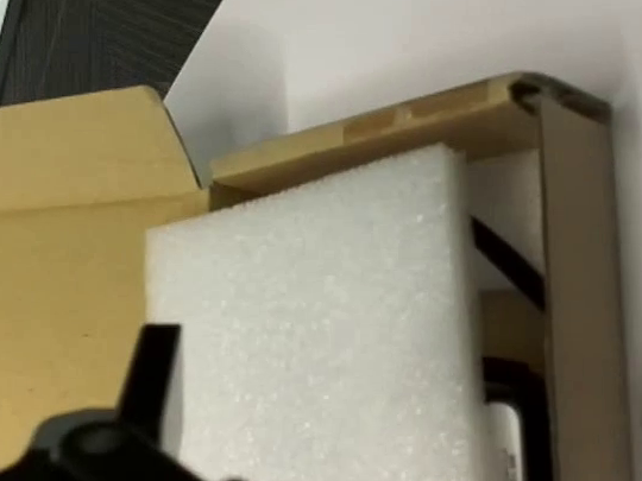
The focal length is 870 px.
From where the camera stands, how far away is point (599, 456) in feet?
0.719

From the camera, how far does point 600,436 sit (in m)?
0.222

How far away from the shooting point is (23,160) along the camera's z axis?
322 millimetres

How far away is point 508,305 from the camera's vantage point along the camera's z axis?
0.250 metres

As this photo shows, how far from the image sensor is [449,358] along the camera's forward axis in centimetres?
21.7

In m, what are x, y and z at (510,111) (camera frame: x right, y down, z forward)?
(0.046, -0.032, 0.220)

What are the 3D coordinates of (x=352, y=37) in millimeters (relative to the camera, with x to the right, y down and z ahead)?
(11, -73, 319)

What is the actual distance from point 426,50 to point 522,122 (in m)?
0.078

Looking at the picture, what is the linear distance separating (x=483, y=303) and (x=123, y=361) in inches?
5.11

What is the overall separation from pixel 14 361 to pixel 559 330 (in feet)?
0.674

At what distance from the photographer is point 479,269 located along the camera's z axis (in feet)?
0.843

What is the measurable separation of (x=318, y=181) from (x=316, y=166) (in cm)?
1.0

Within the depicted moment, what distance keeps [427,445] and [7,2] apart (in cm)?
237.2

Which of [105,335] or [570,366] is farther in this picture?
[105,335]

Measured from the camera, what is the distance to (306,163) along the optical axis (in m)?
0.270

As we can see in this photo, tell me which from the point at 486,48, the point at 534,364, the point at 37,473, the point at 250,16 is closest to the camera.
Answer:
the point at 37,473

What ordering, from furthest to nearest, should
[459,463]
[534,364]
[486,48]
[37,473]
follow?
[486,48]
[534,364]
[459,463]
[37,473]

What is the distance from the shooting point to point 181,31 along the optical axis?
1.760 m

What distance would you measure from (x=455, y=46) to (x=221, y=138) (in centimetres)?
11.8

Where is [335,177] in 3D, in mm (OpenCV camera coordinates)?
(4, -18, 249)

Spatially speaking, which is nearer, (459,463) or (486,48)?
(459,463)

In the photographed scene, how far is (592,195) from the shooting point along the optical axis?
23.4 centimetres

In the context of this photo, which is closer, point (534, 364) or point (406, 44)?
point (534, 364)
